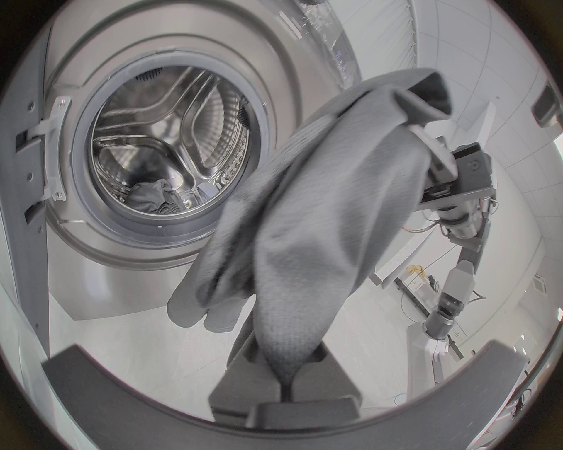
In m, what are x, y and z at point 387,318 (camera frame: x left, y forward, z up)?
(-0.967, 1.069, -0.863)

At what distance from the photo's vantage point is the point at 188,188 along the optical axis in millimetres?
508

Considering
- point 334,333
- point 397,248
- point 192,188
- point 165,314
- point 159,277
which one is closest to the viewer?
point 159,277

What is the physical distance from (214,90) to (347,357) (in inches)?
48.61

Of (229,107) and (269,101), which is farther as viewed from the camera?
(229,107)

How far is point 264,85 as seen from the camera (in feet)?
0.585

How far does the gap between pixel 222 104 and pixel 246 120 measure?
277 millimetres

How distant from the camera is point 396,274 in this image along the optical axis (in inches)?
57.68

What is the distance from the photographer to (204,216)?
0.338m

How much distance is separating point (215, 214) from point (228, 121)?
1.148 feet

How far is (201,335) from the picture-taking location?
1.275 ft

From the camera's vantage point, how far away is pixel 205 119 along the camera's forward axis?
0.386 meters

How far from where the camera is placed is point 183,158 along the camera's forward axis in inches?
16.49

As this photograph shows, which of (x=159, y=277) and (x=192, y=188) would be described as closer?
(x=159, y=277)

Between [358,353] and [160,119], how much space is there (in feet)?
4.272

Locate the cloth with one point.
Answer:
[327,222]

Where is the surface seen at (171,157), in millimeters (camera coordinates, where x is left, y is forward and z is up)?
(349, 396, 213)

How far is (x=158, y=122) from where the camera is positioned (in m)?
0.288
